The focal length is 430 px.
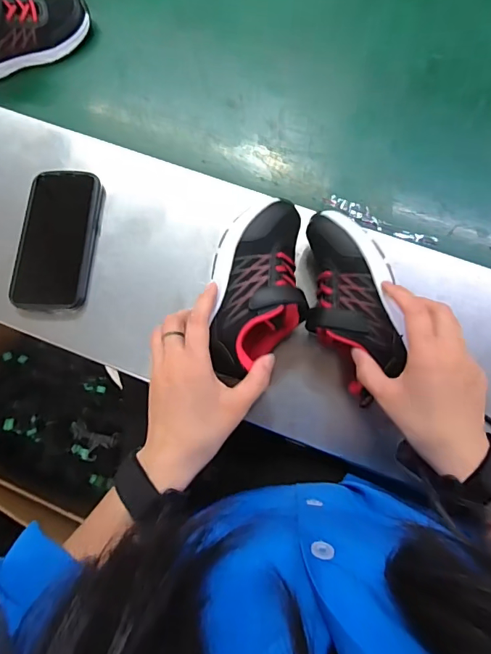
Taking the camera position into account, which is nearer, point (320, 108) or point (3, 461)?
point (320, 108)

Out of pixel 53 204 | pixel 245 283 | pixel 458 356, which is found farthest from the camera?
pixel 53 204

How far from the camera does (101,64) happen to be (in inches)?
21.92

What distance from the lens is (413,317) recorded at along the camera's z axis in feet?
1.146

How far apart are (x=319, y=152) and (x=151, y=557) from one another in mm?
463

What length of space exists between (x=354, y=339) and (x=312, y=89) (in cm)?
35.2

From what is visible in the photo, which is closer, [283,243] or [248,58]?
[283,243]

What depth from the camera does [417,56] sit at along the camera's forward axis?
528mm

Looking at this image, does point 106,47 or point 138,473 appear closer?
point 138,473

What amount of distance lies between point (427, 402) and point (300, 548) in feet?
0.508

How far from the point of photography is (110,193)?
1.664ft

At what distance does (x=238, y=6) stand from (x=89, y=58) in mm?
220

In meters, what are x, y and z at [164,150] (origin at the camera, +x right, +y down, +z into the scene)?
(-0.105, -0.230, 0.534)

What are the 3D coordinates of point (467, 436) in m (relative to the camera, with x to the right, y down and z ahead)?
(0.168, 0.080, 0.333)

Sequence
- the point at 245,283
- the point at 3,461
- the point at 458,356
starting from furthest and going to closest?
the point at 3,461 → the point at 245,283 → the point at 458,356

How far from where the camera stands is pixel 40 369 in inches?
41.32

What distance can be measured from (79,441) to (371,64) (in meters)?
0.933

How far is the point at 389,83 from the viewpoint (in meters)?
0.520

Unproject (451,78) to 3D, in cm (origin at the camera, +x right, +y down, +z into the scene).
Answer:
(27.5, -33.1, 51.9)

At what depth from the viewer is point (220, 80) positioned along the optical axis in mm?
539

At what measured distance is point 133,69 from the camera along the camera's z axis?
553 millimetres

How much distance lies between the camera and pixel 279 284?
0.401 m

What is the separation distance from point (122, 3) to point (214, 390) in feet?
1.864
